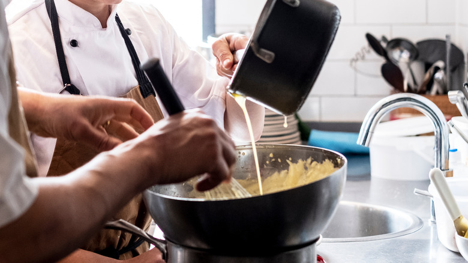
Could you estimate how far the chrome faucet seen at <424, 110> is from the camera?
roughly 178.9 cm
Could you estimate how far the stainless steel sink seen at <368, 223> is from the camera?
roughly 201.3 cm
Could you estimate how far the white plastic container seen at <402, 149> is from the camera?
roughly 218.8 cm
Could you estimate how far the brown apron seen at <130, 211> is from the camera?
roughly 166.4 cm
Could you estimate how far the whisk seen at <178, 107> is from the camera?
roughly 120.4 cm
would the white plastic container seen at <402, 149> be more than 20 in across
nope
